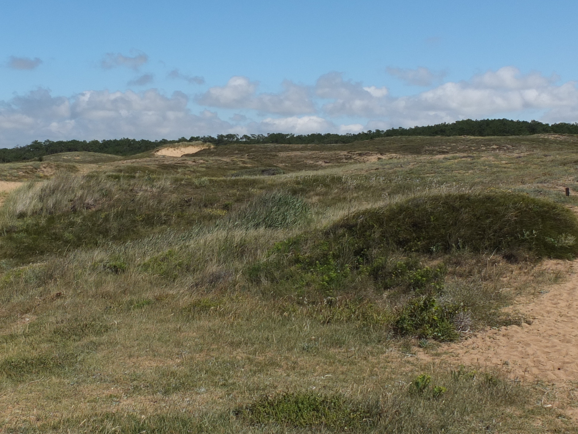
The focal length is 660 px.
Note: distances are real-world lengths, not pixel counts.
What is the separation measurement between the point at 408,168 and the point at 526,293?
73.3ft

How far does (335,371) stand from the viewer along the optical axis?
1027 cm

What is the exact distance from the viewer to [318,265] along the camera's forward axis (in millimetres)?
16168

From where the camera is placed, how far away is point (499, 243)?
16837mm

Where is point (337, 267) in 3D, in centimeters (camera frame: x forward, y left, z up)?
(1601, -105, -117)

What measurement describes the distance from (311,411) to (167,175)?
28.8m

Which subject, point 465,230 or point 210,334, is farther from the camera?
point 465,230

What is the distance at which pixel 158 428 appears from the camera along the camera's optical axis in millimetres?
7214

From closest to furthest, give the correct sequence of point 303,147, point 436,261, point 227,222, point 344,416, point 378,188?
point 344,416 < point 436,261 < point 227,222 < point 378,188 < point 303,147

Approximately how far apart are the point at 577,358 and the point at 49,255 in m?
17.1

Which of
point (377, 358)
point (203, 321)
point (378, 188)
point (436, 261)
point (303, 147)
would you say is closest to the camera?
point (377, 358)

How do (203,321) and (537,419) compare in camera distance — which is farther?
(203,321)

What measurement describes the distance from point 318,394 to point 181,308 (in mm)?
6184

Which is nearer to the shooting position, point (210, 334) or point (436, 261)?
point (210, 334)

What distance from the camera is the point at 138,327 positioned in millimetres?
12629

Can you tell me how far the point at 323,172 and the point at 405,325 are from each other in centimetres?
2489

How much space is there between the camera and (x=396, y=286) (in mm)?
14958

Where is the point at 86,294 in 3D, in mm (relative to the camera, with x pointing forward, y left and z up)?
(15504, 4911, -1887)

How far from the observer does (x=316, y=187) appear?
2969cm

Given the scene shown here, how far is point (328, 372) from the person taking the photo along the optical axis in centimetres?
1017

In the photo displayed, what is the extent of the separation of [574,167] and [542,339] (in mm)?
23526

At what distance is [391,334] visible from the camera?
1233 centimetres

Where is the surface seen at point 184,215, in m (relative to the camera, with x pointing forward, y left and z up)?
(26.60, 4.31, 0.07)
